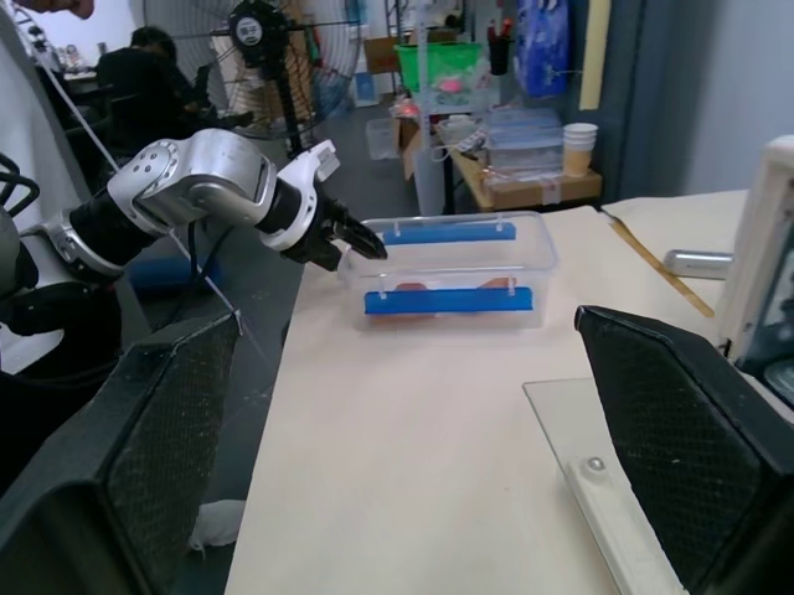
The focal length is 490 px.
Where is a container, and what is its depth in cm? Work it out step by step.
Position in the image: (475, 290)
Edges: (339, 271), (553, 269)
Apparent size = √((553 - 339)² + (271 - 269)²) = 214 px
Real size ≈ 18.6 cm
Distance = focal length · real size / apparent size = 490 · 18.6 / 214 = 42.6 cm
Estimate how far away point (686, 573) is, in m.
0.067
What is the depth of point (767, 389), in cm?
31.6
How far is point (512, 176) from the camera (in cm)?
101.1
